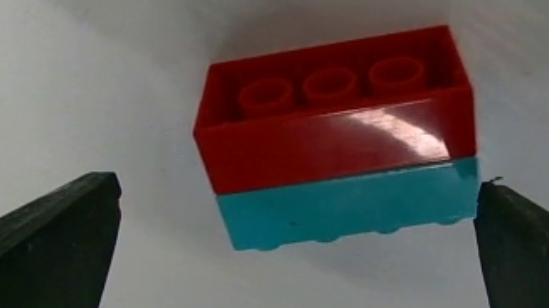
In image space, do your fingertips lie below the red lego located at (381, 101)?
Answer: yes
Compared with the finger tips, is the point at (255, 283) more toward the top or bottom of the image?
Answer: bottom
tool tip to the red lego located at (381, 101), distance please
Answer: 29 mm
